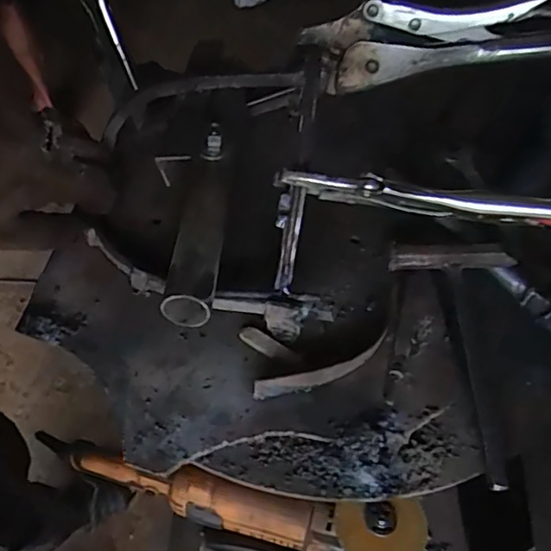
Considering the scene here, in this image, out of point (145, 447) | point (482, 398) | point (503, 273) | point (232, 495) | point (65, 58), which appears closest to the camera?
point (145, 447)

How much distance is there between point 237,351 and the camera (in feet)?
1.25

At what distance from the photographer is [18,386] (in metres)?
1.29

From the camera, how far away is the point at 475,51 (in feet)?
1.30

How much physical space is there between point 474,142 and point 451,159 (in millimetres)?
27

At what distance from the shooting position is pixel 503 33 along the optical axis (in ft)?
1.28

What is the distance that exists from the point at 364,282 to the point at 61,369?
1068mm

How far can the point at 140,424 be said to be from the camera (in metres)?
0.34

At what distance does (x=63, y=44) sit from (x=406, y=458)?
1542 millimetres

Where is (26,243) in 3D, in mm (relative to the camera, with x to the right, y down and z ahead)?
(-173, -22, 386)

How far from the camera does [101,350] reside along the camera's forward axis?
0.37m

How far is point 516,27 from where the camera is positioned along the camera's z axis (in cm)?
38.9

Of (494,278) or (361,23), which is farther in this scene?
(494,278)

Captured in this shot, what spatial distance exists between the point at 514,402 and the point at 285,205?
211mm

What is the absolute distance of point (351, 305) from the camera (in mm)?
414

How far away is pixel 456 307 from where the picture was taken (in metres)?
0.41

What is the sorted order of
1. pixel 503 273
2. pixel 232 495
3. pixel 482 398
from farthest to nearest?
pixel 232 495 → pixel 503 273 → pixel 482 398

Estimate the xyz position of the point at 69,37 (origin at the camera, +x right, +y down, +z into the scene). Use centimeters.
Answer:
(-56.0, -64.7, 151.6)

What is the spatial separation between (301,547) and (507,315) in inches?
12.58

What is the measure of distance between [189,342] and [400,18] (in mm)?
267

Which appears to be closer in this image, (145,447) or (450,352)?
(145,447)

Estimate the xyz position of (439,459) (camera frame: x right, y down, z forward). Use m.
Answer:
(0.107, 0.120, 0.366)
